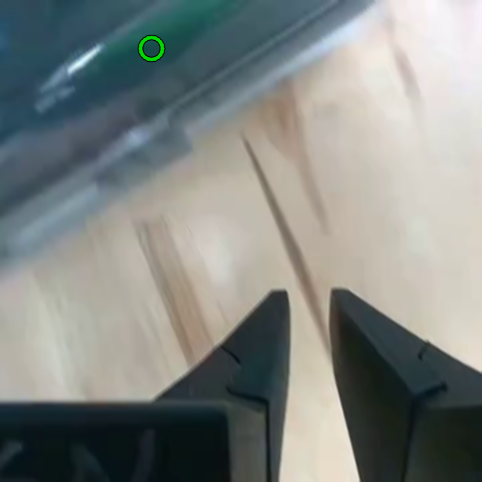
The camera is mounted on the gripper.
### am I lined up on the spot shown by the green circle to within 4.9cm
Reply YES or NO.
NO

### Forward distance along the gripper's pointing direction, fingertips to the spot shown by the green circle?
about 6.0cm

